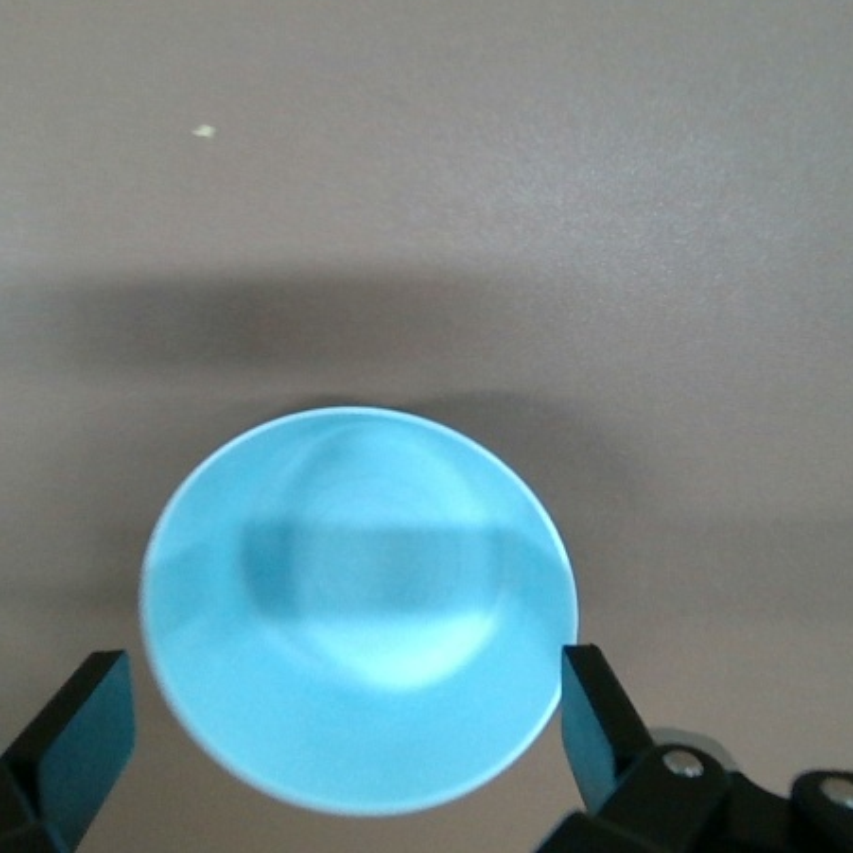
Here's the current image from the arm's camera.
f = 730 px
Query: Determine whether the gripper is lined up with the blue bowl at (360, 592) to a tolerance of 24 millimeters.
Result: Yep.
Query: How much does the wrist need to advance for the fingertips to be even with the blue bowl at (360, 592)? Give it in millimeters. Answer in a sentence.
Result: In the gripper's forward direction, the gap from the tips to the blue bowl at (360, 592) measures 72 millimeters.
